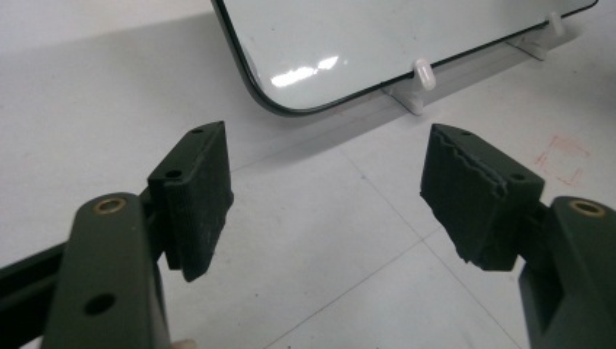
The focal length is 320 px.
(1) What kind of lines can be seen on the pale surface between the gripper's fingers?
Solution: Thin, straight dark lines that meet or cross are drawn on it.
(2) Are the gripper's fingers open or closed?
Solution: The gripper's fingers are open, with a wide gap between them.
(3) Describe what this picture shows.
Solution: Two dark gripper fingers reach over a marked white surface, with a glossy, dark-edged panel with a rounded corner resting near white clips or supports at the top.
(4) Can you tell how far the point at x=249, y=37 is from the camera? Answer in inches. A rough figure will do. Say it as you would aloud.
Solution: Seven inches
(5) Give me the range from the camera to the point at x=276, y=157. Answer in inches. A rough figure will do. Say it as you would aloud.
Solution: Eight inches
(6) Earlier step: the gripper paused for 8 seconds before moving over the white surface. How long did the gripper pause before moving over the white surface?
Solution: It paused for 8 seconds.
(7) What depth would a depth sensor at the camera report for the point seen at x=327, y=44? Answer in inches. A rough figure will do. Say it as you would aloud.
Solution: Seven inches
